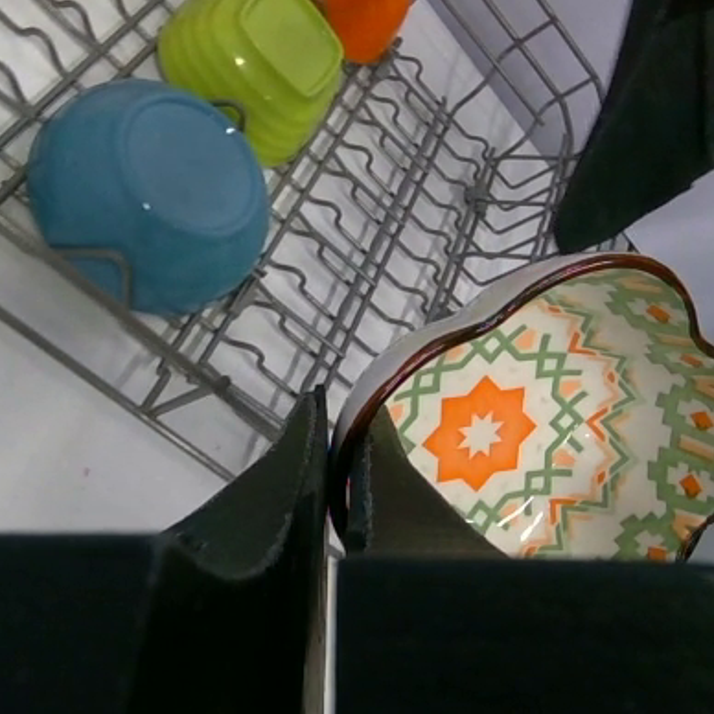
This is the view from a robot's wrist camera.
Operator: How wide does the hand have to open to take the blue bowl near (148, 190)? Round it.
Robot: 4 inches.
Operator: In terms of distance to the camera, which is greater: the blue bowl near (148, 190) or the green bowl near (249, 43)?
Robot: The green bowl.
